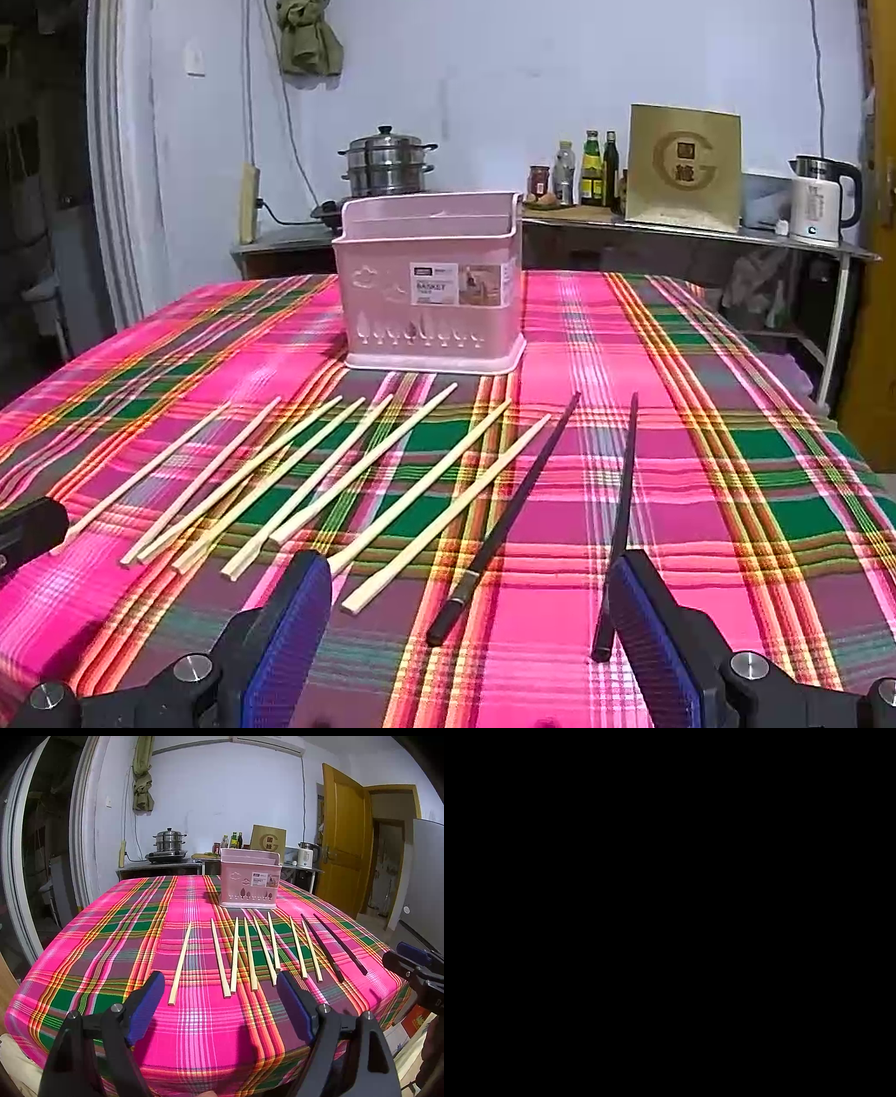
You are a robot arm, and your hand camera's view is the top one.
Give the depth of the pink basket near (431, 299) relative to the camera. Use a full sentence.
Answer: As far as I can tell, the pink basket near (431, 299) is 415 mm from the camera.
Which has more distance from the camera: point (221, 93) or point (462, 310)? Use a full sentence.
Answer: Of the two, point (462, 310) and point (221, 93), the farther is point (221, 93).
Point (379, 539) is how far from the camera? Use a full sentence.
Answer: Along the camera's viewing axis, point (379, 539) is 242 mm out.
